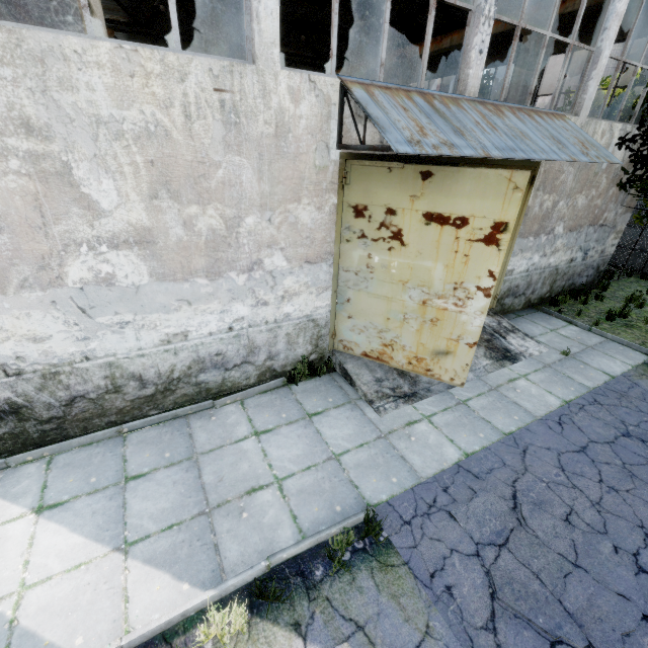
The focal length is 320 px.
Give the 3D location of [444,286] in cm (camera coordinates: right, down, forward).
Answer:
(212, -67, 568)

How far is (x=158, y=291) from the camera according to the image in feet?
16.6

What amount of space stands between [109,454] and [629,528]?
7.69 meters

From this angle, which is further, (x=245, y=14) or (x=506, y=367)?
(x=506, y=367)

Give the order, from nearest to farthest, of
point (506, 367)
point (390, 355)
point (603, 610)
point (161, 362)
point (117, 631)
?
point (117, 631)
point (603, 610)
point (161, 362)
point (390, 355)
point (506, 367)

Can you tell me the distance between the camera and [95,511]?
436 cm

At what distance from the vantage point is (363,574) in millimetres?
3842

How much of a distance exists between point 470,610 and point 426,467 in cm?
183

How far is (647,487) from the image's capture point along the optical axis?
198 inches

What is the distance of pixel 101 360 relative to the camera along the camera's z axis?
5129 mm

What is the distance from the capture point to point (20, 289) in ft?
13.9

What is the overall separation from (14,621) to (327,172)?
22.6 ft

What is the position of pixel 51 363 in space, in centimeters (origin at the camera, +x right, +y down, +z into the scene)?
(-405, 59, 480)

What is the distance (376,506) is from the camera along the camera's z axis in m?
4.58

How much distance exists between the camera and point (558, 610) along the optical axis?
142 inches

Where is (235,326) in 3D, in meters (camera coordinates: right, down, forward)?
(-1.64, 0.05, 5.98)

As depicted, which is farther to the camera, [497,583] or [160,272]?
[160,272]

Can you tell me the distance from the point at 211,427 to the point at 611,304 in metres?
13.8

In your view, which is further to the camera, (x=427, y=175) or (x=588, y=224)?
(x=588, y=224)

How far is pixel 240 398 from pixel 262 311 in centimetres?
178

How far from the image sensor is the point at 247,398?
254 inches

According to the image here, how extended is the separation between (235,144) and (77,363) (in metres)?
4.09

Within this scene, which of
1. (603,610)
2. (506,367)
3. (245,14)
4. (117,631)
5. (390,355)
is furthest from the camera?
(506,367)
